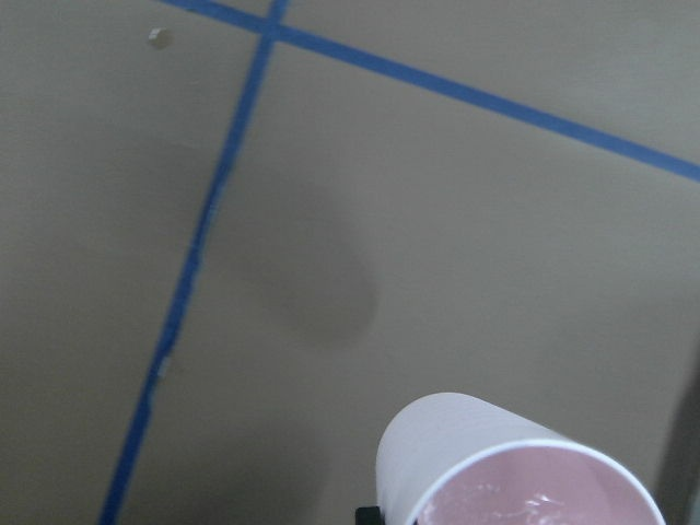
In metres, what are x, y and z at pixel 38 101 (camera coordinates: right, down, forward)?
(-0.182, -0.096, 0.295)

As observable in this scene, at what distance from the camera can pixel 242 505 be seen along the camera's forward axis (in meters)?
0.305

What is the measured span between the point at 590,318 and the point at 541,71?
15.6 centimetres

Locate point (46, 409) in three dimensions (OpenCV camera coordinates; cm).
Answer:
(-17.8, 8.4, 29.7)

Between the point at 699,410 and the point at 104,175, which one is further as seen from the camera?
the point at 699,410

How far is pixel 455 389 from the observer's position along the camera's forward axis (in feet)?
1.026

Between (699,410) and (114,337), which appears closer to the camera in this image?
(114,337)

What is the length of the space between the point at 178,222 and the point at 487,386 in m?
0.212

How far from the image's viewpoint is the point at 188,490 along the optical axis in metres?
0.303

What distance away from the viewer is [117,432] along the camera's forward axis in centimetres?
30.0

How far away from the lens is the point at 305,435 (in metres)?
0.307

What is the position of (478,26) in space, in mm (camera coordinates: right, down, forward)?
(78, -146, 311)

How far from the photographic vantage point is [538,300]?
0.316 m

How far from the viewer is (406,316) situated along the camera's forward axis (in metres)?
0.311

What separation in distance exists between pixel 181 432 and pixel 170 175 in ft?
0.501

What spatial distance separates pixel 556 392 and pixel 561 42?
21.7cm

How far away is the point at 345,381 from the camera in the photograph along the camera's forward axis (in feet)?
1.014

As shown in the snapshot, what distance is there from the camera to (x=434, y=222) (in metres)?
0.311

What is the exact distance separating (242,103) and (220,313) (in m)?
0.126

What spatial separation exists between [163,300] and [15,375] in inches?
3.76
